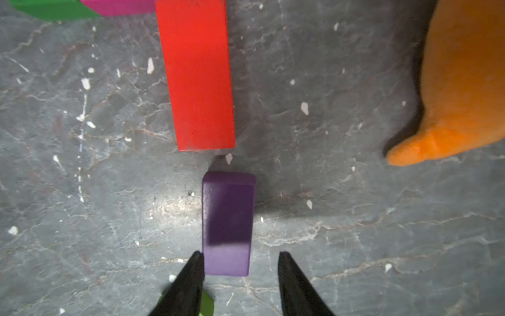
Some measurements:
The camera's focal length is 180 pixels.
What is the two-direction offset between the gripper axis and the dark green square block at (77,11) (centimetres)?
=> 7.6 left, then 10.8 up
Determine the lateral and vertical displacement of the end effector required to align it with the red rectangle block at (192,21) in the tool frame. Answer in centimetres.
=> 2.3 left, then 10.2 up
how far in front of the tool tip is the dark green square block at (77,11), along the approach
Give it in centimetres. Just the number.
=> 3.6
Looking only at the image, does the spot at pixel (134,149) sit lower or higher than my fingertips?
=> higher
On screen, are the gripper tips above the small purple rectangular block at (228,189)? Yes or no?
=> no
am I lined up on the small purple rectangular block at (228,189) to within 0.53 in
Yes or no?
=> no
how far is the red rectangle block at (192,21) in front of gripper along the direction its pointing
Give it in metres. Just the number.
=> 0.028
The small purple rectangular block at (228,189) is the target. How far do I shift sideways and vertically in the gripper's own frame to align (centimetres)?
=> 0.9 left, then 3.1 up
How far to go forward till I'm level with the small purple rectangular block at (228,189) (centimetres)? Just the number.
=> 1.6
